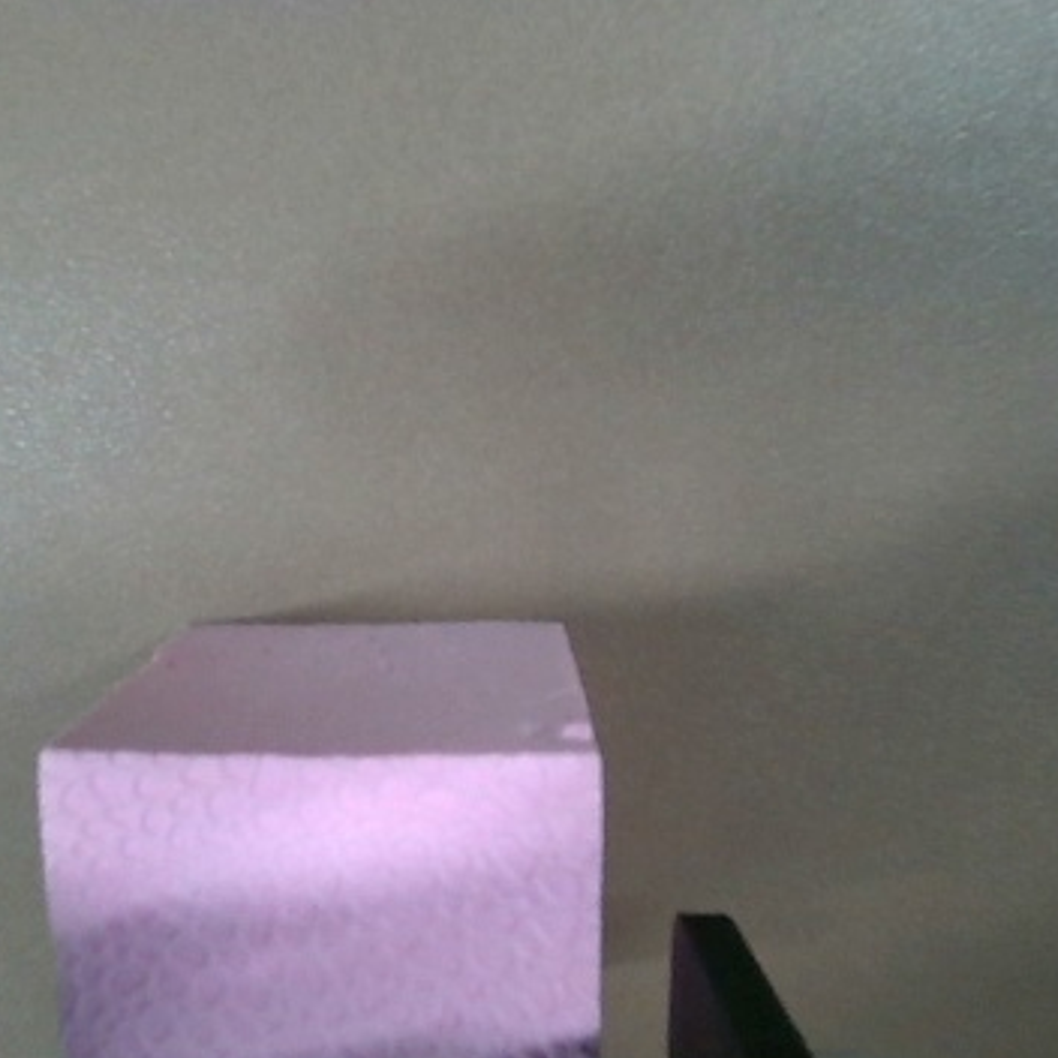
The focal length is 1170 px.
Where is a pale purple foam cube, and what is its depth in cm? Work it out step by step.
Location: (323, 834)
Opposite edges: (55, 931), (596, 931)
Span in pixels = 596 − 55 = 541 px
True span ≈ 5.8 cm
Distance from the camera = focal length × true span ÷ span in pixels = 1170 × 5.8 ÷ 541 = 12.5 cm
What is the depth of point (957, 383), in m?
0.17
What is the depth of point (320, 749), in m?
0.12
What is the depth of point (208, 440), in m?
0.18
